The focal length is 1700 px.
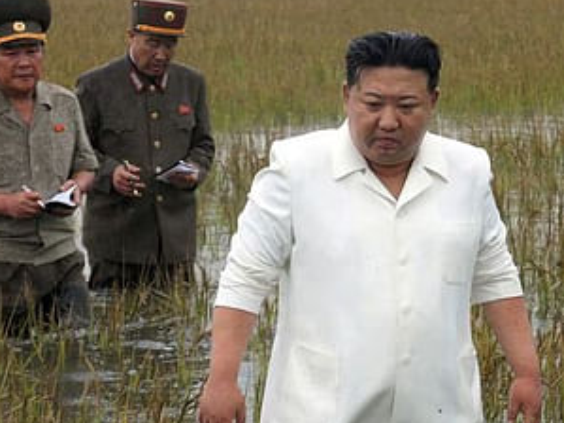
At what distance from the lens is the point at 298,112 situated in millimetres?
14831

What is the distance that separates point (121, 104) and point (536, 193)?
383 centimetres

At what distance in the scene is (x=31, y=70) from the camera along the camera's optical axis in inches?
249

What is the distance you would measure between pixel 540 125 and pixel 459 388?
1015 centimetres

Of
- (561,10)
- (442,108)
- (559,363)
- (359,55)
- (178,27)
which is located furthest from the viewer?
(561,10)

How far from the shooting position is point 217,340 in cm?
399

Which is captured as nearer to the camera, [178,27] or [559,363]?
[559,363]

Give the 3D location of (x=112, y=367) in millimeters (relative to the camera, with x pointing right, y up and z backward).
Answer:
(-717, -657, -7171)

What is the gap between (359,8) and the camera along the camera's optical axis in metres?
27.4

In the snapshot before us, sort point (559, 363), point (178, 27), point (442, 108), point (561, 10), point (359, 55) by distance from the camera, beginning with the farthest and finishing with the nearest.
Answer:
point (561, 10)
point (442, 108)
point (178, 27)
point (559, 363)
point (359, 55)

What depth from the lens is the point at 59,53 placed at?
61.9ft

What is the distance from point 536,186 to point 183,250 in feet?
11.8

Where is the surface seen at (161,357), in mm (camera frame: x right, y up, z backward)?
(-518, -627, -7280)

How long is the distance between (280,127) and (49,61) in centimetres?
445

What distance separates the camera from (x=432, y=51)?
3888mm

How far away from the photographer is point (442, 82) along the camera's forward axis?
51.2 feet

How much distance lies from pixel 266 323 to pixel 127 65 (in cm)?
133

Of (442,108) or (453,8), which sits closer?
(442,108)

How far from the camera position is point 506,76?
16260mm

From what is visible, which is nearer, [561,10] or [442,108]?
[442,108]

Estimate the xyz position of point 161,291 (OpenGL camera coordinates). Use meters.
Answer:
(-0.55, -0.36, -7.72)

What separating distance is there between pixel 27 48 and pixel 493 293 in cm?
273

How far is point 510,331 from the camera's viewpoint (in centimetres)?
418
